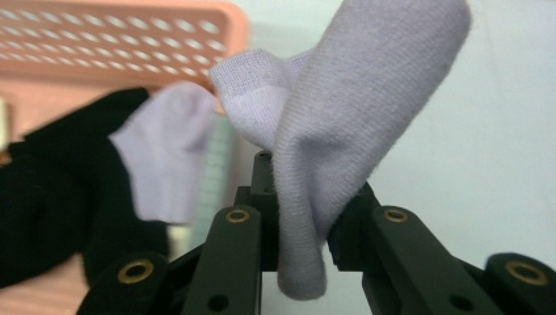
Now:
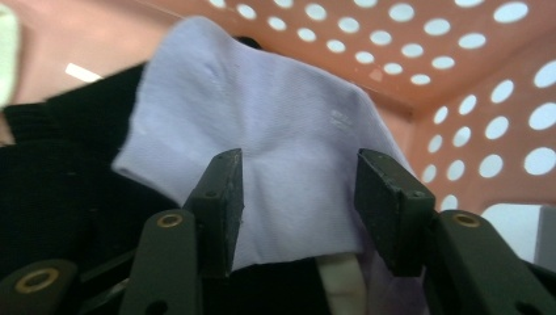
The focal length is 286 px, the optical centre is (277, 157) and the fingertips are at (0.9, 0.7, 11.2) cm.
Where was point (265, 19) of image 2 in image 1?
[145, 67]
